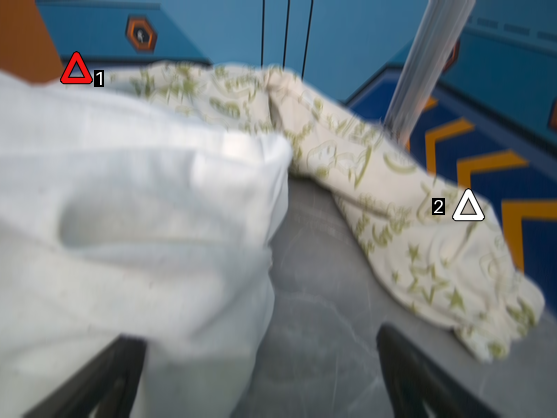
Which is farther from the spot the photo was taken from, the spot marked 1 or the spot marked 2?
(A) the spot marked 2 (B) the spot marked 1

B

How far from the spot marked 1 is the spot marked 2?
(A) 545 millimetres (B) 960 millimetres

A

